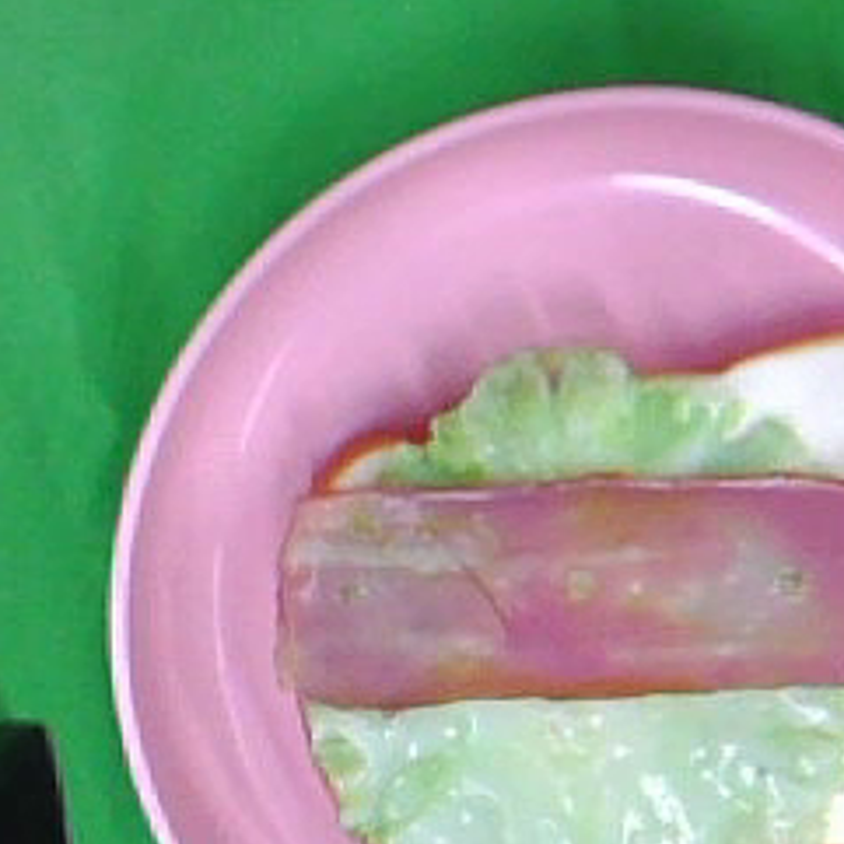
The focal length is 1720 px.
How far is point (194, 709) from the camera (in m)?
0.351
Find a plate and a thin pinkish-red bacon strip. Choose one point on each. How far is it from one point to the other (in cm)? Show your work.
Plate: at (656, 222), depth ≈ 36.4 cm
Thin pinkish-red bacon strip: at (607, 583), depth ≈ 34.5 cm
Offset in the image plane ≈ 7.5 cm
Depth offset = 36.4 - 34.5 = 1.9 cm
Total distance = √(offset in the image plane² + depth offset²) = √(7.5² + 1.9²) = 7.7 cm
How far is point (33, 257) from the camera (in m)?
0.369
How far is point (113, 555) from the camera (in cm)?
33.8
